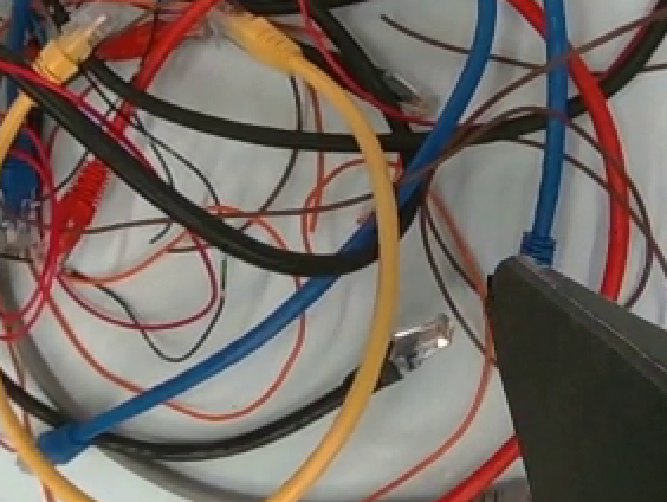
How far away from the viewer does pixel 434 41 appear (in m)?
0.32

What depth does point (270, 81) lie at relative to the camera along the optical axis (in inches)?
13.29

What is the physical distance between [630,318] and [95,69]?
251 millimetres

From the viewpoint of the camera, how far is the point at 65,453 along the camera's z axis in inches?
13.42

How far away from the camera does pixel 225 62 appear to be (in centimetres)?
34.2

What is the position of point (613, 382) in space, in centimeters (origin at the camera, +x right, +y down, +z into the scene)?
(3.1, 1.4, 10.7)

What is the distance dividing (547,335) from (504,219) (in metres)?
0.19

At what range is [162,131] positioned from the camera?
0.35 meters

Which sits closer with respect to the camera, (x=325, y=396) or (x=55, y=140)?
(x=325, y=396)

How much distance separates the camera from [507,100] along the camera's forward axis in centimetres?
31.5

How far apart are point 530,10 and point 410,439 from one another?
14.7 centimetres

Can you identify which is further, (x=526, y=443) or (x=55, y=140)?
(x=55, y=140)

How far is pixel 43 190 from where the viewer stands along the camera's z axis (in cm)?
34.2

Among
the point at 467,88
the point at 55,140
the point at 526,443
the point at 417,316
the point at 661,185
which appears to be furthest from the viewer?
the point at 55,140

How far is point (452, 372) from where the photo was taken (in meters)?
0.32

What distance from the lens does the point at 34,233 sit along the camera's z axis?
0.34m

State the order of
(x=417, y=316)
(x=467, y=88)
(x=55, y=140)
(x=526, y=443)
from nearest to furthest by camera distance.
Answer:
(x=526, y=443) < (x=467, y=88) < (x=417, y=316) < (x=55, y=140)

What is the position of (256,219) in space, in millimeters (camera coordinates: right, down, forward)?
(-29, -12, 339)

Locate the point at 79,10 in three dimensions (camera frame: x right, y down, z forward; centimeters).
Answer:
(-9.3, -8.8, 32.7)

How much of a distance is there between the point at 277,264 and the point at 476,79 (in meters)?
0.09

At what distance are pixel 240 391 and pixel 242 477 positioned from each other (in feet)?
0.10

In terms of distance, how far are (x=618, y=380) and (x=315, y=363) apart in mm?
234

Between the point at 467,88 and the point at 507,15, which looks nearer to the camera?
the point at 467,88
